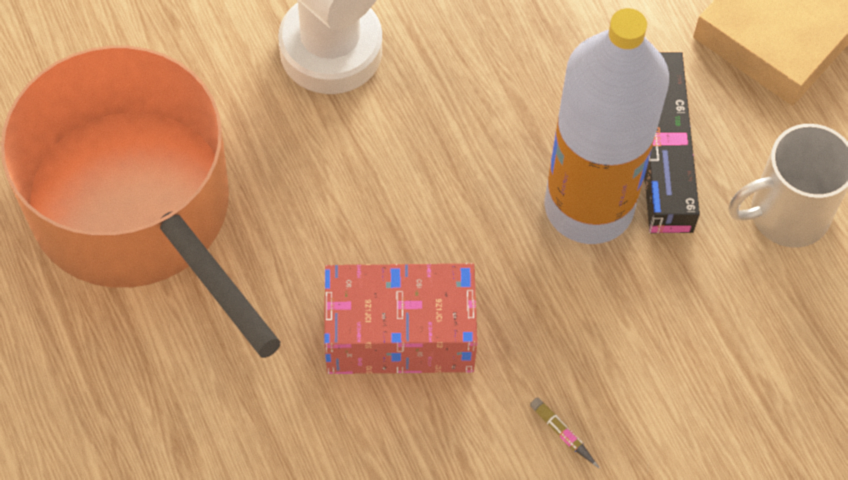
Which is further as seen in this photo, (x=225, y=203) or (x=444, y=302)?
(x=225, y=203)

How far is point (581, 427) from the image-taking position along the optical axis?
1.578 m

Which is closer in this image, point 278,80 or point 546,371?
point 546,371

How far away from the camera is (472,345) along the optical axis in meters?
1.544

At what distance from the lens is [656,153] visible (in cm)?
166.4

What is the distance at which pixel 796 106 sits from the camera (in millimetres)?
1737

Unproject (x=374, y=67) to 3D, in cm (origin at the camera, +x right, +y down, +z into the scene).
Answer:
(-5.0, -17.3, 173.3)

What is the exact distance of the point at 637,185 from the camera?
5.222 feet

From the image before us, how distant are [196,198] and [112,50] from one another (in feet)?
0.587

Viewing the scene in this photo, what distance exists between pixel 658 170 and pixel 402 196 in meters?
0.248

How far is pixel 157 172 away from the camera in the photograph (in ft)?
5.532

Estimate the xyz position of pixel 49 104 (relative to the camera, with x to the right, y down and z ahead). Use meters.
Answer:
(-0.356, -0.129, 1.646)

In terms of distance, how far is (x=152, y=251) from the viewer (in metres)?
1.578

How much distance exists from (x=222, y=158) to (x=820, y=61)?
1.968 feet

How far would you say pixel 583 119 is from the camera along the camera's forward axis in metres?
1.477

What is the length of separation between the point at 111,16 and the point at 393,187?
35.1 cm
